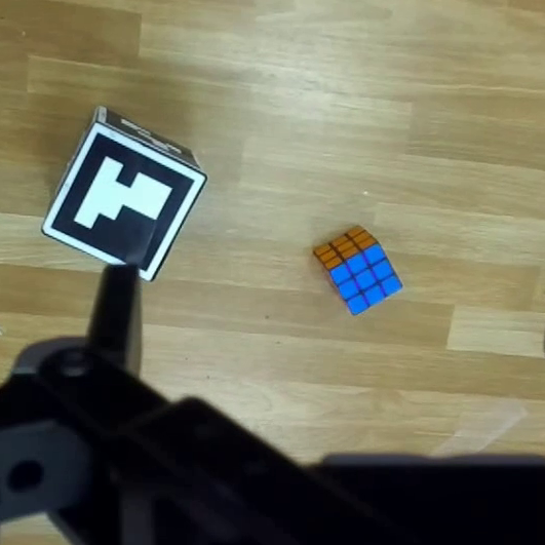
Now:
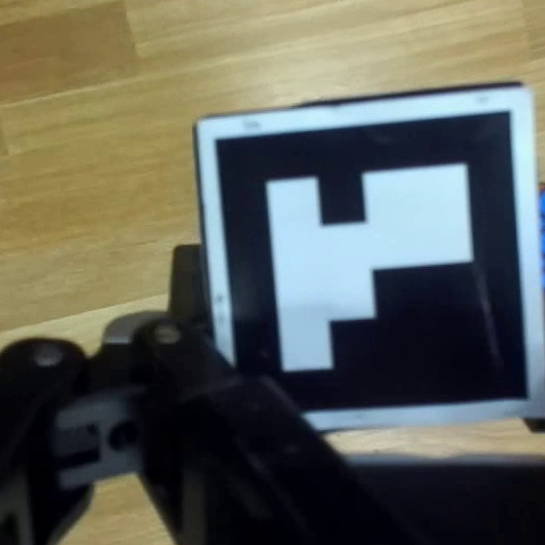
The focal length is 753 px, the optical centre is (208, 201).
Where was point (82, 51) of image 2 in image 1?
[101, 39]
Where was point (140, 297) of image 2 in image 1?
hidden
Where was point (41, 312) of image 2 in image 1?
[13, 206]
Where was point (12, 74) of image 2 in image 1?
[47, 37]
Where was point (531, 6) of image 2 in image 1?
[417, 117]
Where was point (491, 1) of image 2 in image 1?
[392, 104]
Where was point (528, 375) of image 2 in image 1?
moved
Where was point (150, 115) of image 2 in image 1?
[132, 99]
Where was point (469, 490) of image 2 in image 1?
on the gripper
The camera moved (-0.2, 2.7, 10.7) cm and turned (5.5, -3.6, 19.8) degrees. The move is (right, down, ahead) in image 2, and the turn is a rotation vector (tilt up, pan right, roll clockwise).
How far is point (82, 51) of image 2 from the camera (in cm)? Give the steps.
In image 1: (101, 39)
Lens distortion: small
Corrected for the turn = (101, 39) rotated by (-5.5, 3.6, -19.8) degrees = (114, 150)
Parallax in y = 150 - 51 = 99 px
Pixels from centre = 150 - 201 = -51 px
Depth = (focal length × move down - pixels from centre × move ahead) / parallax = (753 × 2.7 - (-51) × 10.7) / 99 = (2033.1 - (-545.7)) / 99 = 2578.8 / 99 = 26.0 cm
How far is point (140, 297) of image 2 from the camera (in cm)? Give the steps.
In image 1: hidden, so can't triangulate
Depth by eye ≈ 27.8 cm
